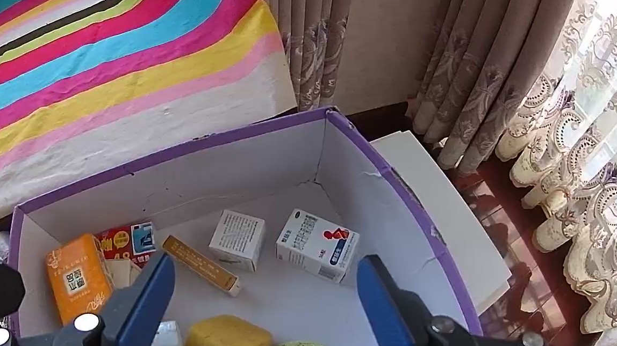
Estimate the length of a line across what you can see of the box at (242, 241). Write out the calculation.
Actual span ~ 4.4 cm
Edges: (214, 233), (261, 247)
Apparent span = sqrt((261 - 214)**2 + (247 - 233)**2) = 49 px
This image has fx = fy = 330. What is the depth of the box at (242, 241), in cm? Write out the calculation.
Distance = focal length * actual span / apparent span = 330 * 4.4 / 49 = 29.6 cm
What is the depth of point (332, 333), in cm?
27.2
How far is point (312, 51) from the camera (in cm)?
68.8
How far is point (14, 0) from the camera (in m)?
0.481
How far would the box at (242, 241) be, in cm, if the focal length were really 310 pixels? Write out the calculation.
Distance = focal length * actual span / apparent span = 310 * 4.4 / 49 = 27.8 cm
